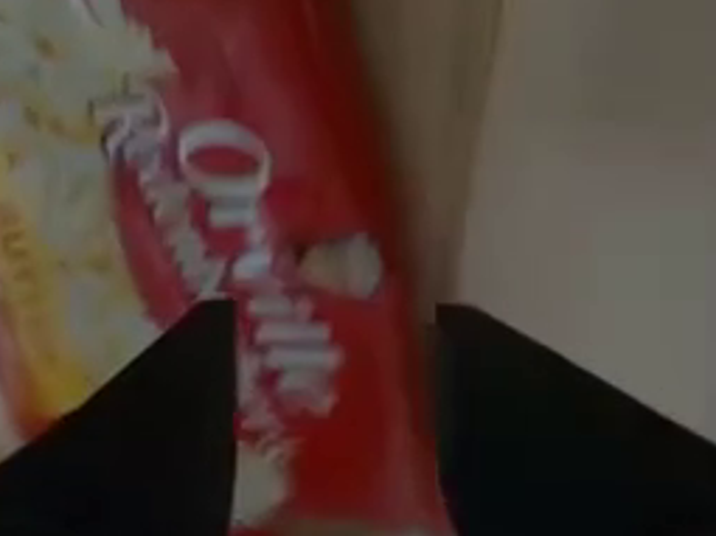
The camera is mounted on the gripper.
**distance from camera to point (x=512, y=88)?
[A] 214 mm [B] 143 mm**
B

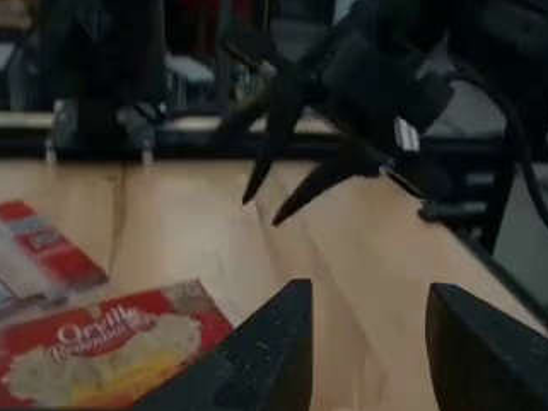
**distance from camera to point (x=262, y=265)?
[A] 506 mm [B] 335 mm**
A

